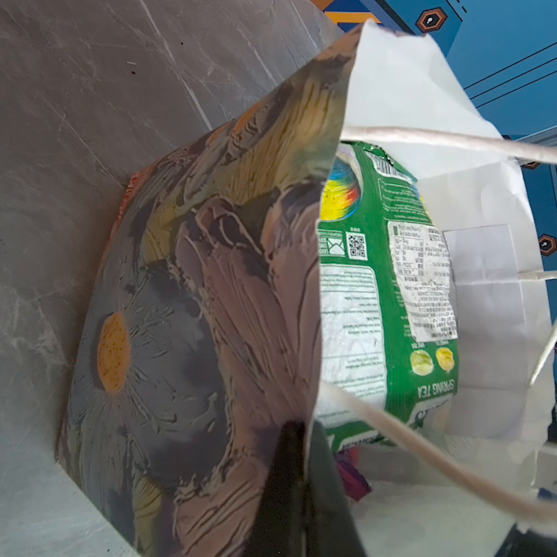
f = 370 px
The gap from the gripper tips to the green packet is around 9.2 centimetres.
